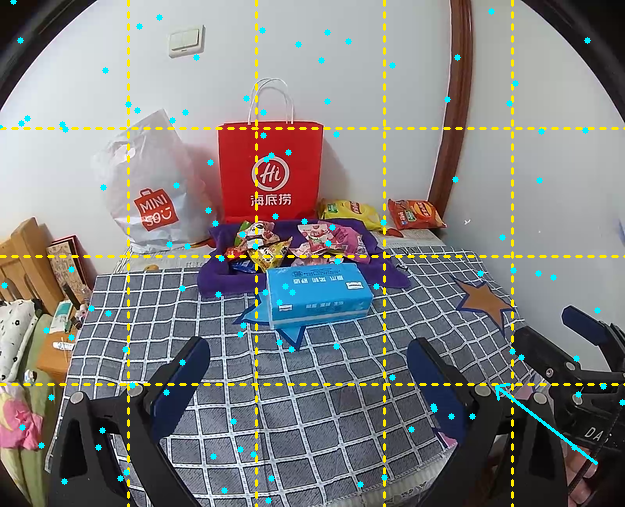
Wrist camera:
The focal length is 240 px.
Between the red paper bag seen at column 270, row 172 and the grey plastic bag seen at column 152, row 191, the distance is 0.266 metres.
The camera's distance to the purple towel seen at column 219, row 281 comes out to 0.385 metres.
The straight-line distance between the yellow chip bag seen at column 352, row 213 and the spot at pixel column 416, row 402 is 0.498 metres.
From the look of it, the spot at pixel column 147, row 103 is 0.385 metres from the camera.
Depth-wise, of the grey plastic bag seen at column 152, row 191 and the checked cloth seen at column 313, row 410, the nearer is the checked cloth.
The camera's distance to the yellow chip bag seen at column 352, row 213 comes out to 0.636 metres.
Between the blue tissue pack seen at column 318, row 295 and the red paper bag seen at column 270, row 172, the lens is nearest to the blue tissue pack.
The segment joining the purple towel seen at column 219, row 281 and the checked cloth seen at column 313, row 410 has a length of 0.252 metres.
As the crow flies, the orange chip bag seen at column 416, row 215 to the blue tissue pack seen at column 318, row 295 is 0.513 metres.
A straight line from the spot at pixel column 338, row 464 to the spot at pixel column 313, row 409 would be 0.079 metres long.
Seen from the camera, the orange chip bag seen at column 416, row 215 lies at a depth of 0.687 metres.
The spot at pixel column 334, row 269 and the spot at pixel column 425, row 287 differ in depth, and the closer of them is the spot at pixel column 334, row 269.
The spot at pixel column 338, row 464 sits 0.206 metres from the camera.
